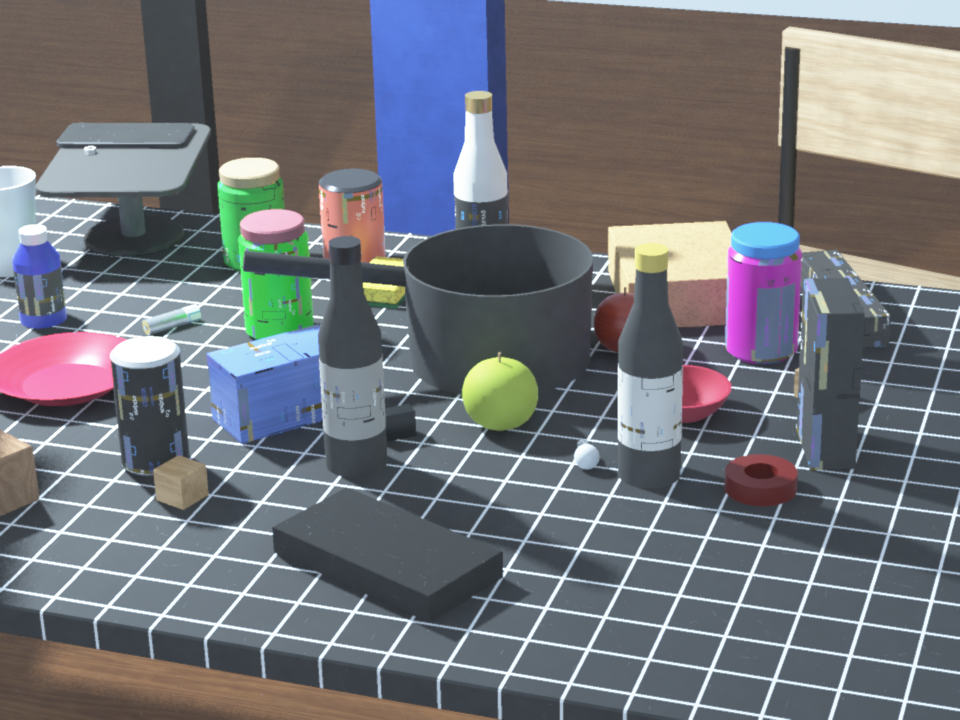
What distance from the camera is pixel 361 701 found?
3.234 m

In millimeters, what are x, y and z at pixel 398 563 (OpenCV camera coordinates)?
(-70, 176, 1798)

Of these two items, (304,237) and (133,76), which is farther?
(133,76)

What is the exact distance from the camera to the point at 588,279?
7.095 ft

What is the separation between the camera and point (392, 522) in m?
1.864

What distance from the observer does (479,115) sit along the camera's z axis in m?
2.317

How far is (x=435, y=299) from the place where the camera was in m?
2.126

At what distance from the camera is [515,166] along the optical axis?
5.439m

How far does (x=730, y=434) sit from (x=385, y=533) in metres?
0.404

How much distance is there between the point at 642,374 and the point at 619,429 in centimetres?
7.3

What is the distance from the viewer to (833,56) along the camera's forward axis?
3.487 meters

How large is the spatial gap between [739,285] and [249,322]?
537 millimetres

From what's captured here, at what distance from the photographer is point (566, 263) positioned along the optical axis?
225.7cm

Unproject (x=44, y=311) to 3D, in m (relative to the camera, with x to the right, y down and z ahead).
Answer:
(-0.488, -0.054, 2.333)

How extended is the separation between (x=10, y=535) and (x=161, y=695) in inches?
55.04

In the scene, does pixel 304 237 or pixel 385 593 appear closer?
pixel 385 593

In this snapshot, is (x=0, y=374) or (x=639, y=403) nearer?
(x=639, y=403)
